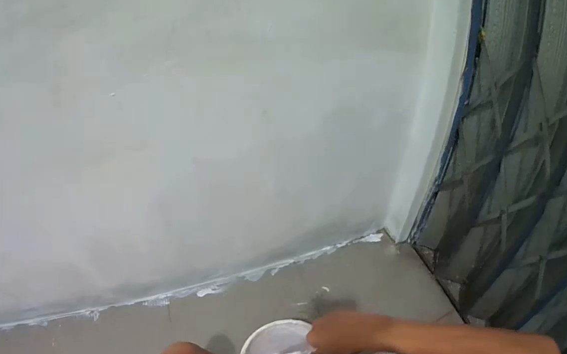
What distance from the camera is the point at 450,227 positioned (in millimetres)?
860

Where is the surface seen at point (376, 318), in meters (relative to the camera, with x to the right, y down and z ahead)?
(0.121, 0.170, 0.342)

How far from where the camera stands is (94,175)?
1.725 feet

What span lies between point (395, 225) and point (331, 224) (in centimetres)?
23.8

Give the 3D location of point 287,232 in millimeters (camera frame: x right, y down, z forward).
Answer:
(13, 154, 850)

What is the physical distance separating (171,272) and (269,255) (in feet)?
0.945

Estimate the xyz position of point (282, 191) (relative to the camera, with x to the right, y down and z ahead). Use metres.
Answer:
(-0.004, 0.036, 0.757)

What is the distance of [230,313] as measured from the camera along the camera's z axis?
30.00 inches

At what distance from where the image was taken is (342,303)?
810 mm

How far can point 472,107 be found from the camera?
2.225ft

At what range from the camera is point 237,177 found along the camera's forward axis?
0.681 metres

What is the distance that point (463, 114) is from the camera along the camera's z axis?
688 mm

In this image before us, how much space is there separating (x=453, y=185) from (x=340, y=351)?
2.140 feet

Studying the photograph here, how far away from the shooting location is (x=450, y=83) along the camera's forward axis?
0.649 m

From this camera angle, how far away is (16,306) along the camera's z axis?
22.45 inches
